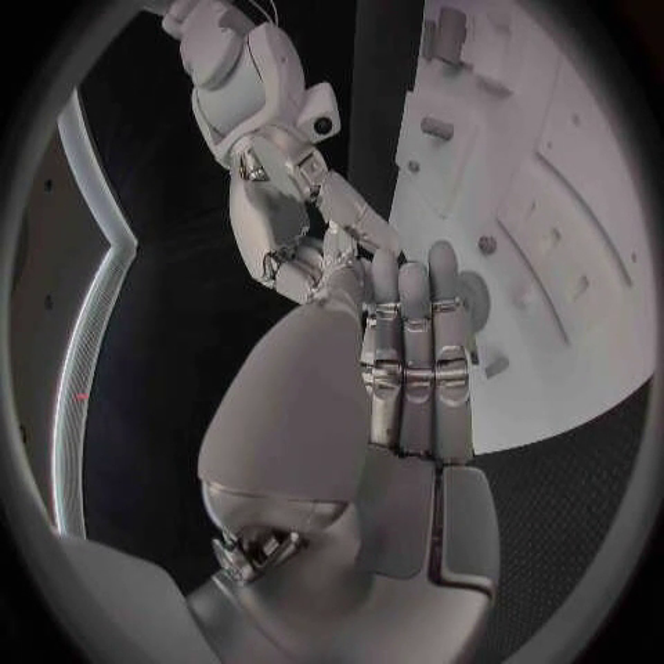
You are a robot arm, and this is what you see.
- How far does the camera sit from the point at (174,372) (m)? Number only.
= 0.712
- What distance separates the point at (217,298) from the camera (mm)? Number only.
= 907
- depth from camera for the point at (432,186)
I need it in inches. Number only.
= 8.4
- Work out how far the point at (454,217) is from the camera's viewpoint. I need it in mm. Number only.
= 197
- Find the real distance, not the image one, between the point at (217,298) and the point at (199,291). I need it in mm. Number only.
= 159
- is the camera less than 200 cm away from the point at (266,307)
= yes
